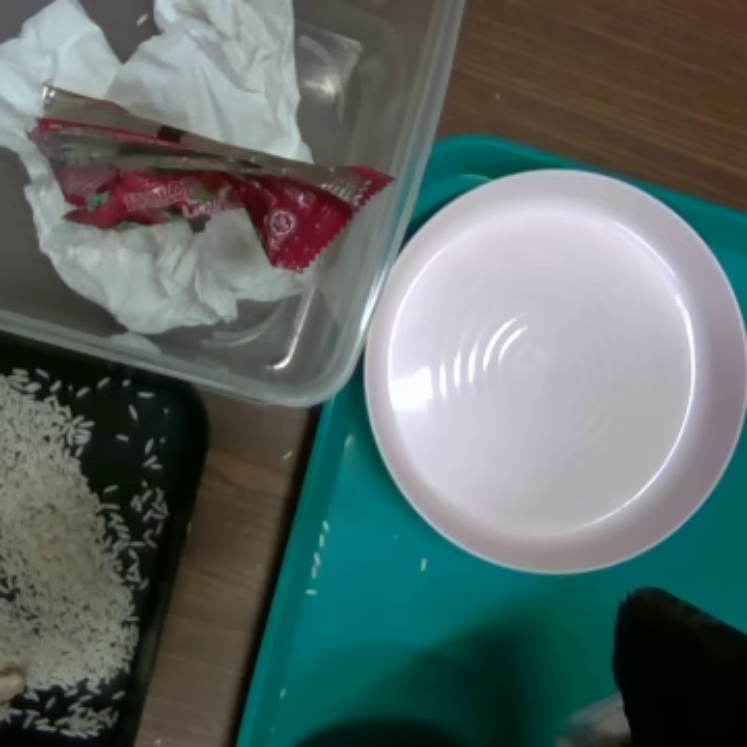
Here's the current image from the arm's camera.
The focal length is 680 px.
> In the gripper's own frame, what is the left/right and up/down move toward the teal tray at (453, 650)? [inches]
The sideways and vertical offset from the gripper's axis to the teal tray at (453, 650) is 3.0 inches to the right and 7.5 inches down.
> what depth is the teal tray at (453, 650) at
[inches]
Approximately 12.9 inches.
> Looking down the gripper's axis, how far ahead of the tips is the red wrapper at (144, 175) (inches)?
7.5 inches.
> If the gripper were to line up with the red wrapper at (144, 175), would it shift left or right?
It's left for the red wrapper at (144, 175).
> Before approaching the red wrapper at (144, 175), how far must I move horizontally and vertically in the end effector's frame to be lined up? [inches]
The in-plane displacement from the gripper axis to the red wrapper at (144, 175) amounts to 2.2 inches to the left and 1.1 inches up.
